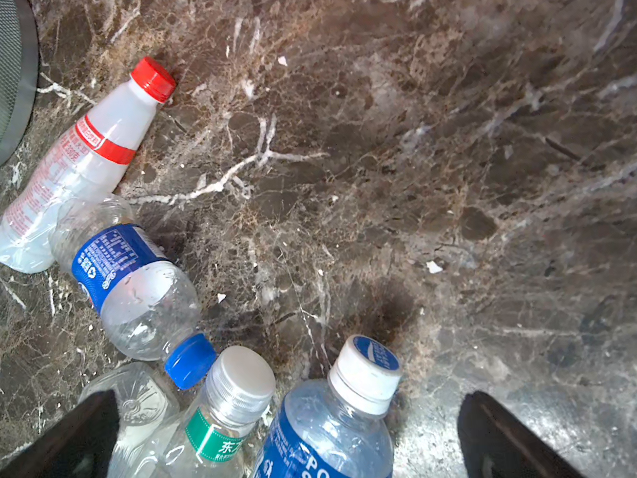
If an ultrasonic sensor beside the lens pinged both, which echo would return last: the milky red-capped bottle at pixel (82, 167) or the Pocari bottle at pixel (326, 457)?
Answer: the milky red-capped bottle
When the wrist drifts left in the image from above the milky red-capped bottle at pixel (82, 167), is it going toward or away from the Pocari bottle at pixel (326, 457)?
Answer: away from
